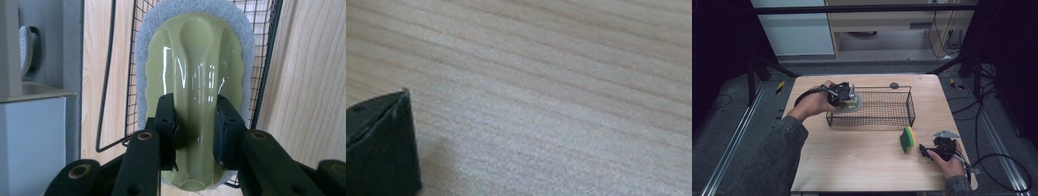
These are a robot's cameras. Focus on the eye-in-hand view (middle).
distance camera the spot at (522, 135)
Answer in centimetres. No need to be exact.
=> 10 cm.
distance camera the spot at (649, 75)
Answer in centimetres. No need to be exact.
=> 11 cm.
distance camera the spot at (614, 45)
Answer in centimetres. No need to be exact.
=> 11 cm.
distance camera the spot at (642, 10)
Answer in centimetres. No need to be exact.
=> 11 cm.
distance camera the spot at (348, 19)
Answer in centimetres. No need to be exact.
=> 13 cm.
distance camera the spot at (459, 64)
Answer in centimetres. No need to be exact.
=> 11 cm.
